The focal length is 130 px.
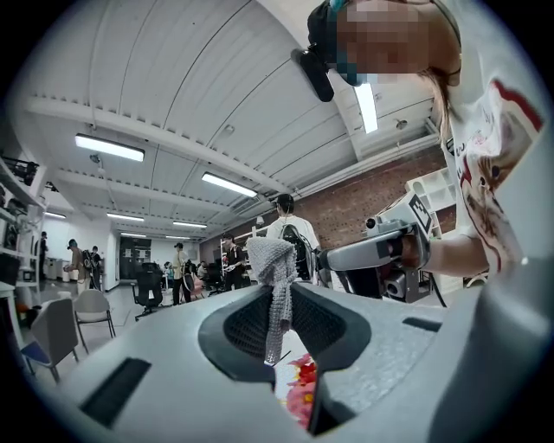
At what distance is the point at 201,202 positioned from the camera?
359.7 centimetres

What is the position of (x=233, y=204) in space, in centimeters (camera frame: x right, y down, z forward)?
(-149.1, -50.7, 416.3)

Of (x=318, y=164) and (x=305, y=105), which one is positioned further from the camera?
(x=318, y=164)

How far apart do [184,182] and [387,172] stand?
15.139 feet

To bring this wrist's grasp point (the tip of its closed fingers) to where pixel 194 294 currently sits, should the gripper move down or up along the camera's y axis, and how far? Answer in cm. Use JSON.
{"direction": "down", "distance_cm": 221.6}

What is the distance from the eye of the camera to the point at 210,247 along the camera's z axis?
16.597 ft

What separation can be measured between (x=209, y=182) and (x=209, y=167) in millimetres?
592

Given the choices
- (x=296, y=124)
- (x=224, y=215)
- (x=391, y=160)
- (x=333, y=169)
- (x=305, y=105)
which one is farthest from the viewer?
(x=224, y=215)

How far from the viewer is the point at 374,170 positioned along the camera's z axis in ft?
8.047

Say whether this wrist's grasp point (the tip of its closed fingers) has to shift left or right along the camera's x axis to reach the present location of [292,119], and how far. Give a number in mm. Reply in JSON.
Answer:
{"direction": "right", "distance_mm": 197}

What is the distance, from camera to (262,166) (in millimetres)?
2681

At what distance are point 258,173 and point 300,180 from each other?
3.943 ft

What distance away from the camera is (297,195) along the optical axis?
332.2 cm

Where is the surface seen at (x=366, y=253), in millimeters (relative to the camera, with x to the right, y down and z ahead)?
(102, 39, 133)

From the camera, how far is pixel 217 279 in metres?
4.129

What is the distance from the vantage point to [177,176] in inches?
95.26

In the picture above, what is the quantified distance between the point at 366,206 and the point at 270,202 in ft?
8.098

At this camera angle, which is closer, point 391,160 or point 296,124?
point 296,124

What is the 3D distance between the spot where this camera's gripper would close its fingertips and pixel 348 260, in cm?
7.6

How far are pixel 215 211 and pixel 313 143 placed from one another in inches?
149.74

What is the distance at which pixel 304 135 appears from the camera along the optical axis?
1994mm

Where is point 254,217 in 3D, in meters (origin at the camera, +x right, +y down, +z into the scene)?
(-0.833, -0.084, 4.562)

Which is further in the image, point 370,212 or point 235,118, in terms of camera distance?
point 370,212

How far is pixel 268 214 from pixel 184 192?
101.20 inches

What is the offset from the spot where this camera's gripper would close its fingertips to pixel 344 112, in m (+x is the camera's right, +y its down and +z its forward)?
(0.917, -1.562, 1.290)

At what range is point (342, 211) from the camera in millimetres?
2847

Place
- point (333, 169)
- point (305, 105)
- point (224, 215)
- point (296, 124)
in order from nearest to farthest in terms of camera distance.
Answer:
point (305, 105), point (296, 124), point (333, 169), point (224, 215)
